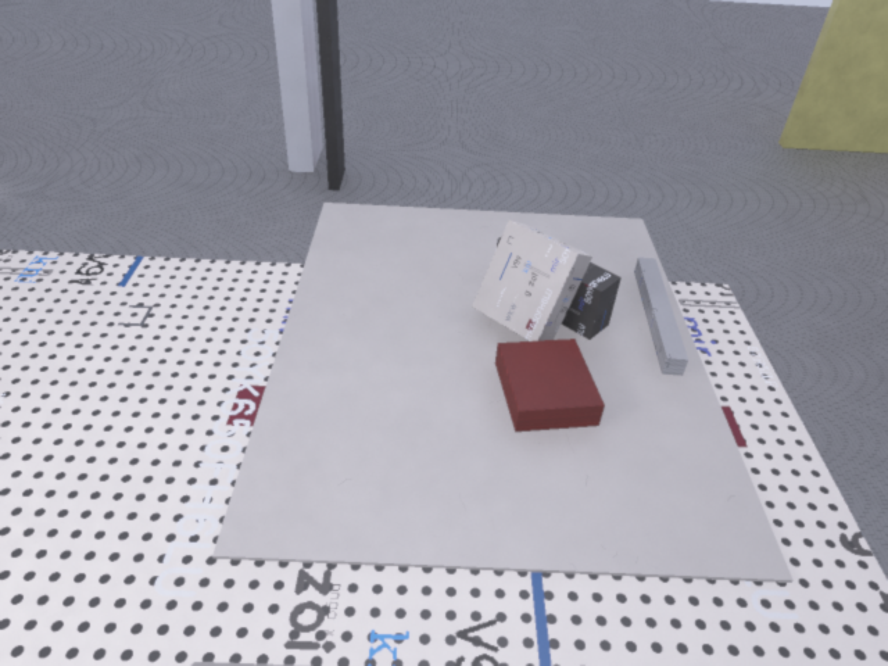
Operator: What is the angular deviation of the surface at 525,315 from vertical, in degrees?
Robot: Around 29 degrees
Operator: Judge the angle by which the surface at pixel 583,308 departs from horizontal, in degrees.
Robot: Around 90 degrees
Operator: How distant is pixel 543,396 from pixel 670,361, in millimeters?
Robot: Around 123 millimeters
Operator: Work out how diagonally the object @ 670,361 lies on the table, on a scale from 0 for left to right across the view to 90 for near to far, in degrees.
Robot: Around 86 degrees
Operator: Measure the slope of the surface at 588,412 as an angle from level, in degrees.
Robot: Around 88 degrees
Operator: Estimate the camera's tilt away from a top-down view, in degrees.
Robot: Around 51 degrees
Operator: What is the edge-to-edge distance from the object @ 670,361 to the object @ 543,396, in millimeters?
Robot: Around 70 millimeters
